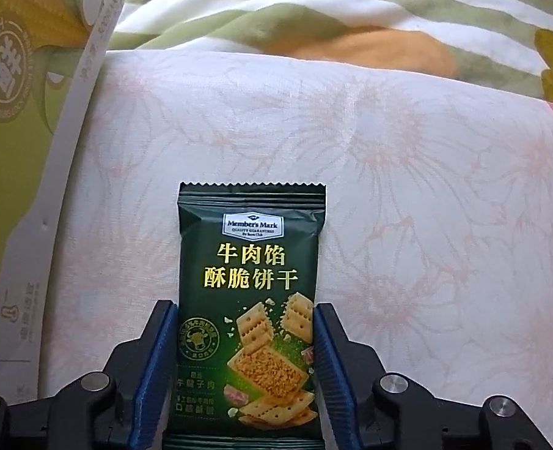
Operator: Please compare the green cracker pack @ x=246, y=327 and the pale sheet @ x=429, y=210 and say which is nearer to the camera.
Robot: The green cracker pack
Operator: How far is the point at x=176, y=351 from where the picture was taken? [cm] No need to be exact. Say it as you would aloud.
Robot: Eleven centimetres
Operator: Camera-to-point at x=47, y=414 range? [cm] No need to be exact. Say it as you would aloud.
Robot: Seven centimetres
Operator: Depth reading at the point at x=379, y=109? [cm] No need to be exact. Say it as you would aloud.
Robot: Fifteen centimetres
